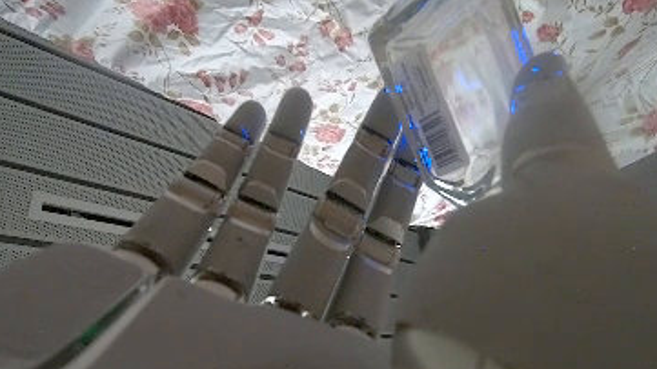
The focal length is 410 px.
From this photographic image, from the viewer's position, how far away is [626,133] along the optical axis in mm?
837

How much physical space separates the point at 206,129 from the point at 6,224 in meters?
0.704

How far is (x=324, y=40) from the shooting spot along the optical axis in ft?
2.017

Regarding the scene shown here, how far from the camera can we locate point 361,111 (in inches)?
30.02

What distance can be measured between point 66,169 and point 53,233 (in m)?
0.191

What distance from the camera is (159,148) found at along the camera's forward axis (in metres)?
1.487

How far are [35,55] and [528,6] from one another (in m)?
1.447

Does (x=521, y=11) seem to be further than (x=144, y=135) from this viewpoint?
No

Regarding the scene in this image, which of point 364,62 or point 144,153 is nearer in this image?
point 364,62

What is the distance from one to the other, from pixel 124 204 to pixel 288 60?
96.2cm

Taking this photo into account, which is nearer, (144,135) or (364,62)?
(364,62)

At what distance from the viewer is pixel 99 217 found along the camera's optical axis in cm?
129.8

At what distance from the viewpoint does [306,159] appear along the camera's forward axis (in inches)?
35.61

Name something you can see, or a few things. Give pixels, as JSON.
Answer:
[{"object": "clear salt shaker", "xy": [461, 77]}]

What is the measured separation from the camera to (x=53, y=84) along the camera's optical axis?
1352 millimetres

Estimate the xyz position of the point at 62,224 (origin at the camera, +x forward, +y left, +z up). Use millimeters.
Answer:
(1232, 792, -113)

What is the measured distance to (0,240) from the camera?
112.5 cm

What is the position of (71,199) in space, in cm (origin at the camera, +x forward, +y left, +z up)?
(126.9, 78.6, -4.4)
